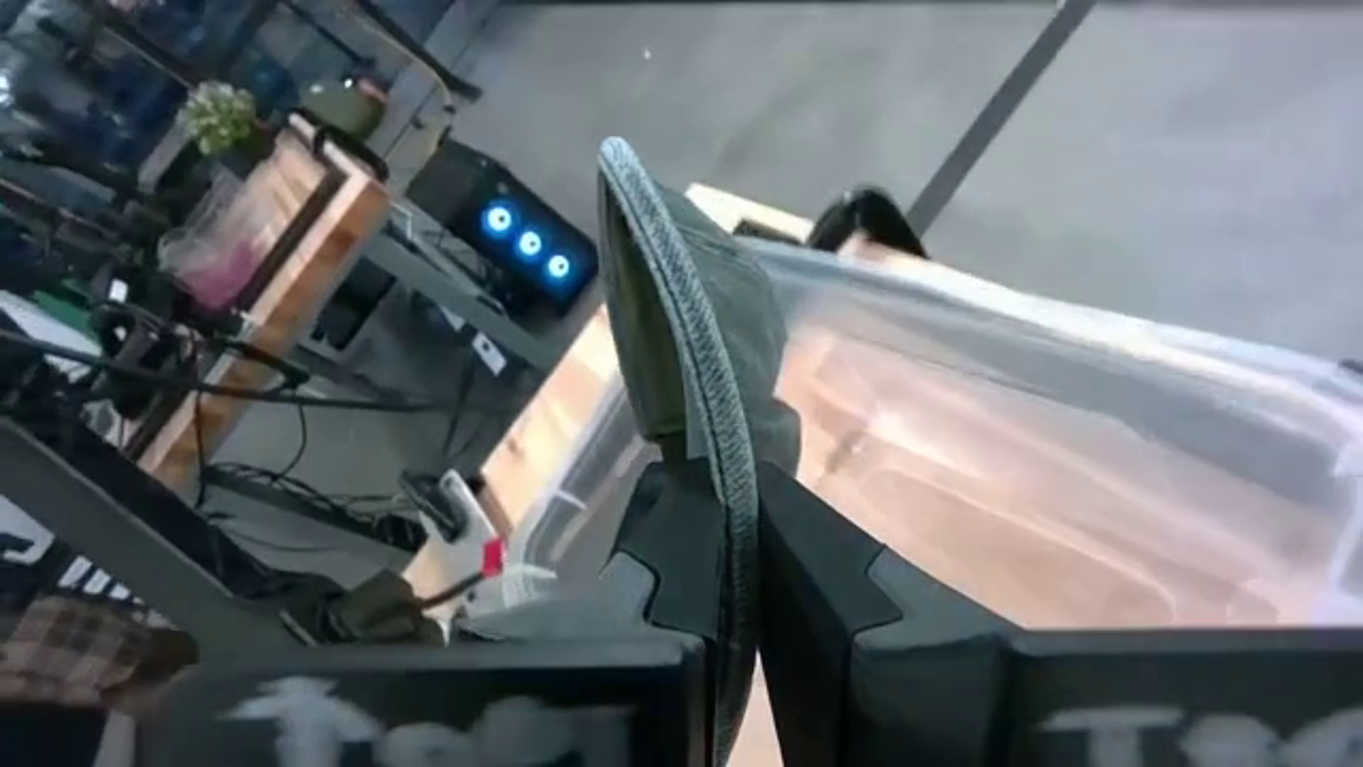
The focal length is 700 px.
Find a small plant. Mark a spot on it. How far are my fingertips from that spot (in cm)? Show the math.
Where the fingertips would meet: at (745, 497), depth ≈ 10.9 cm
Small plant: at (216, 113), depth ≈ 184.2 cm
Forward = object depth - fingertip depth = 184.2 - 10.9 = 173.3 cm
Right of the fingertips ≈ -125.2 cm
Down from the fingertips ≈ -73.0 cm
Straight-line distance = √(forward² + right² + down²) = √(173.3² + (-125.2)² + (-73.0)²) = 225.9 cm
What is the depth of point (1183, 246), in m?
1.12
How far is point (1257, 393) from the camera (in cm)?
16.8
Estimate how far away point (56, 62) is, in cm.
265.5
